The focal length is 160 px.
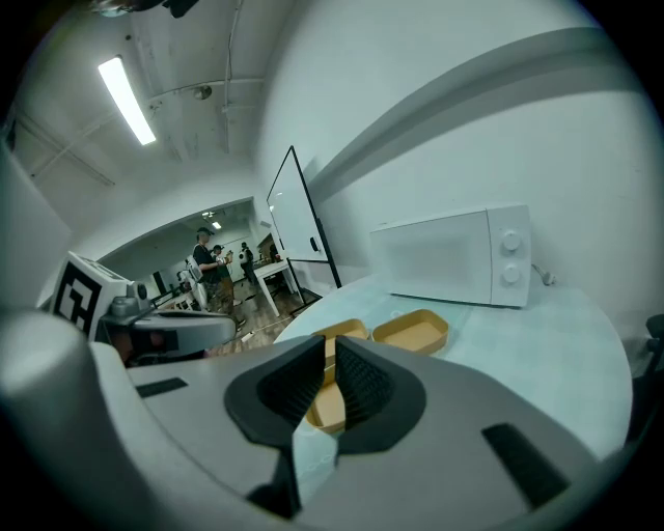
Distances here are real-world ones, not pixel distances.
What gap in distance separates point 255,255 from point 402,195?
4911 millimetres

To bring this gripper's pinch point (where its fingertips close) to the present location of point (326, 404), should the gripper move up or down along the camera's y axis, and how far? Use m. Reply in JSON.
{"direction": "down", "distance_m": 0.220}

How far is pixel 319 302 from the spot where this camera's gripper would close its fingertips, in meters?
0.650

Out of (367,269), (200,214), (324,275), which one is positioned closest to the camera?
(367,269)

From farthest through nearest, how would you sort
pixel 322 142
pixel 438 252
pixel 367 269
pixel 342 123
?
pixel 367 269 > pixel 322 142 > pixel 342 123 > pixel 438 252

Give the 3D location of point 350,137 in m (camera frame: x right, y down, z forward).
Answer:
(0.104, -0.677, 0.714)

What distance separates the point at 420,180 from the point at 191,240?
608.2cm

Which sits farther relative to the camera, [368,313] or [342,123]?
[342,123]

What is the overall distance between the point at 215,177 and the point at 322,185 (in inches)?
98.86

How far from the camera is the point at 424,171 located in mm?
624

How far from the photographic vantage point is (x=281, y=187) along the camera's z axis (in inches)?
55.07

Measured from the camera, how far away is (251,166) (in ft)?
8.800

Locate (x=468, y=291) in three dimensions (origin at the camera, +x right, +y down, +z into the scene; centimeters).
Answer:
(36.9, 8.0, 33.8)

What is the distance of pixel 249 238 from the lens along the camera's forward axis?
4.953 meters

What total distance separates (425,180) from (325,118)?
0.729m

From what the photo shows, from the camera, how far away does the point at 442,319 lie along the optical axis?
0.308 meters

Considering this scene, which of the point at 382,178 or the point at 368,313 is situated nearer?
the point at 368,313

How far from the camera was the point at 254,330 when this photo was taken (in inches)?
87.19

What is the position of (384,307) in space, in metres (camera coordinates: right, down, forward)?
(0.186, 0.158, 0.519)

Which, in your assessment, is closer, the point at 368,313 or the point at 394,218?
the point at 368,313

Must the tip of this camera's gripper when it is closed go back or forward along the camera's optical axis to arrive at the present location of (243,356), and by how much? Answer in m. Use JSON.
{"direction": "back", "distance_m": 0.043}

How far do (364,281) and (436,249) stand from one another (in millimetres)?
457

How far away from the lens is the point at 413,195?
0.732 metres

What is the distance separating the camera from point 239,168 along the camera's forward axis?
8.438 feet

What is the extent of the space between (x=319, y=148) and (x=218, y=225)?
5.112 m

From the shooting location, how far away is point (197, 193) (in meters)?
2.236

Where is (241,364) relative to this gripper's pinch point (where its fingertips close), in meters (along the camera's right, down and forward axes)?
(-0.032, -0.008, -0.051)
